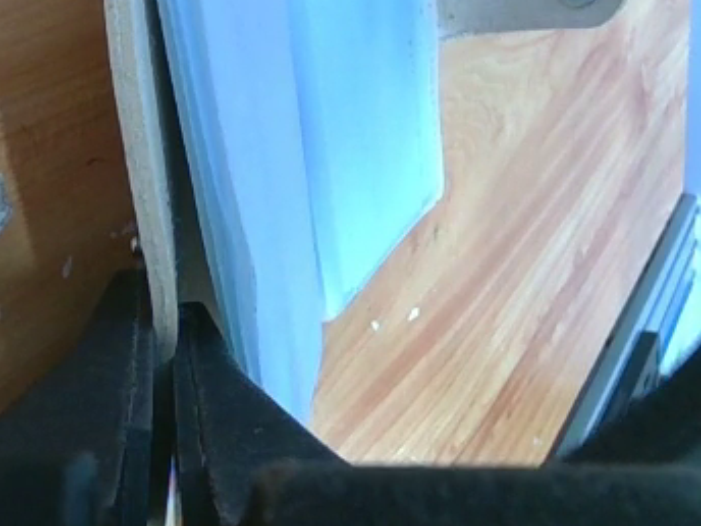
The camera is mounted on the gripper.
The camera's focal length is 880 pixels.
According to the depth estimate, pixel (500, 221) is 329 mm from the camera.
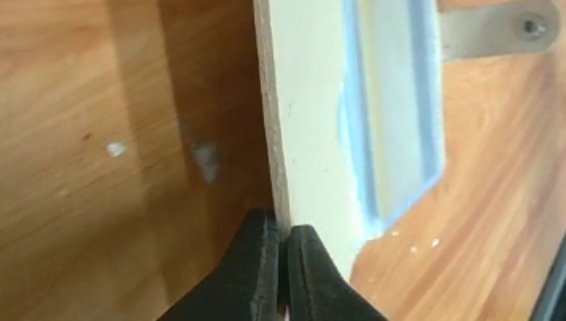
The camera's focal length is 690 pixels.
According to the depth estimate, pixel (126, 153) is 136 mm from the camera.
